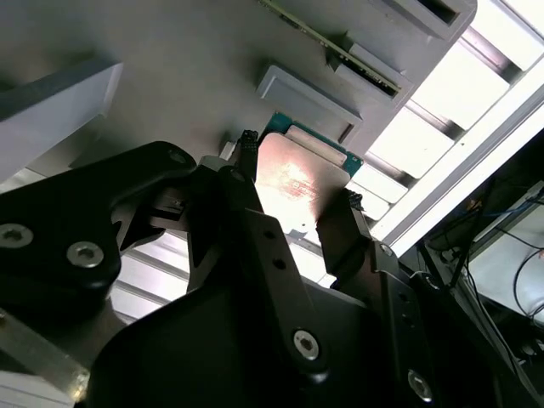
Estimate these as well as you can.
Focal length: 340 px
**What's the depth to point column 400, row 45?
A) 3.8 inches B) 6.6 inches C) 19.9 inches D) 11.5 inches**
B

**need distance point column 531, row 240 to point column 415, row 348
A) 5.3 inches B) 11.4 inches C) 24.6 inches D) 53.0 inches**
D

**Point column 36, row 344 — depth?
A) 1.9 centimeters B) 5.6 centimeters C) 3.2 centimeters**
B

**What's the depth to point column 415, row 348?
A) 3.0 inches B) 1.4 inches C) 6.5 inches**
A

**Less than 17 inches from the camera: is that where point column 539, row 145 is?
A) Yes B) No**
B

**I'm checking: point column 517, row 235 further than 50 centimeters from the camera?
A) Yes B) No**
A

